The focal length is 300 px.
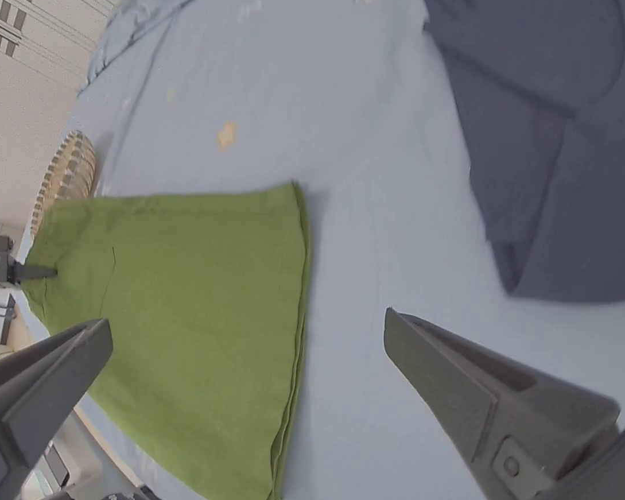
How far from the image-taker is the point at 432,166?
205 mm

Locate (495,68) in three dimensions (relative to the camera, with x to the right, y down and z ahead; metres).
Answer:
(0.139, -0.117, 0.177)

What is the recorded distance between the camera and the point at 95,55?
30.99 inches

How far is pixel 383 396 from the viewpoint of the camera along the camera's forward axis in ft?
0.640

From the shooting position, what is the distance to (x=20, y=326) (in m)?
2.199

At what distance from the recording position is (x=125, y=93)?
1.871ft

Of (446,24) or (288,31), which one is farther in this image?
(288,31)

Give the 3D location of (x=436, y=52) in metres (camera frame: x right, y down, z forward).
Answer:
(0.113, -0.155, 0.211)

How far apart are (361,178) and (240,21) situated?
0.362 metres

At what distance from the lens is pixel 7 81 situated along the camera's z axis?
1329mm

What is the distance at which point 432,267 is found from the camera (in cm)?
19.6

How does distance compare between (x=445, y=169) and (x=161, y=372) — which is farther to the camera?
(x=161, y=372)

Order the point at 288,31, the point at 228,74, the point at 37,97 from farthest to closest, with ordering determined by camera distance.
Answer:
1. the point at 37,97
2. the point at 228,74
3. the point at 288,31

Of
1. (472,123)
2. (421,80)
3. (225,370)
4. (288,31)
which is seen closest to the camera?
(472,123)

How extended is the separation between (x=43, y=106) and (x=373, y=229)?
9.989 ft

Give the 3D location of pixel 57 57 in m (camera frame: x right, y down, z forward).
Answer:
(-1.735, -1.274, 1.263)

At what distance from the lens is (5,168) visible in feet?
6.374

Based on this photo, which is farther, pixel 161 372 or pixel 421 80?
pixel 161 372

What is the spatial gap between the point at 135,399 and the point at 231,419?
0.438ft

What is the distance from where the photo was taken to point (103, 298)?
13.83 inches

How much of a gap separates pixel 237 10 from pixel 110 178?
39.9 centimetres

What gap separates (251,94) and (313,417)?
0.330 metres

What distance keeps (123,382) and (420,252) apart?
0.333 meters
